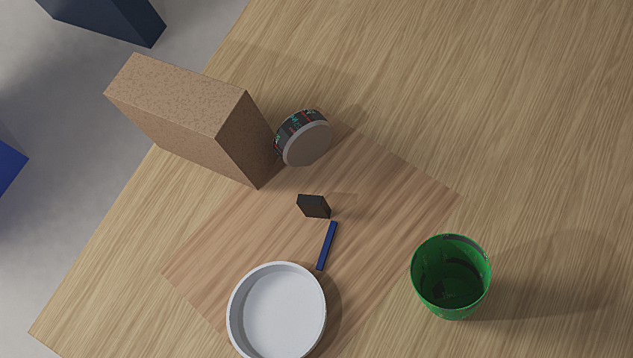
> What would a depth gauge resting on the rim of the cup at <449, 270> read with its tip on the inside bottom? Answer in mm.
123 mm
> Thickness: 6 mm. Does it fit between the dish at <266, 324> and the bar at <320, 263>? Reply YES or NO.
YES
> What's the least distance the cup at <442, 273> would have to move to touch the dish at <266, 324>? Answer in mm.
122 mm
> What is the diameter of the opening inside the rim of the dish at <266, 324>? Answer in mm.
124 mm
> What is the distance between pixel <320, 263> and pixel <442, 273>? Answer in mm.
158 mm
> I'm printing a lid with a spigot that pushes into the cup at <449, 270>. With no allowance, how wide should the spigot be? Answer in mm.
78 mm
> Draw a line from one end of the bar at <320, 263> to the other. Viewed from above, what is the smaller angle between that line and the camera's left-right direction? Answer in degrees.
71°
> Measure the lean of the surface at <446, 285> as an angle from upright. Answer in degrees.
90°
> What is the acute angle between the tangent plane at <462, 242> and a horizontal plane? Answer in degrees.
88°
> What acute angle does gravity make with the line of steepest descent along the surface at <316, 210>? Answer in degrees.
0°
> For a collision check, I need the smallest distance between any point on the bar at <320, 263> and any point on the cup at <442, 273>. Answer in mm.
139 mm
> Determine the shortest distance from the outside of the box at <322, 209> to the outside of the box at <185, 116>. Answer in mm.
84 mm
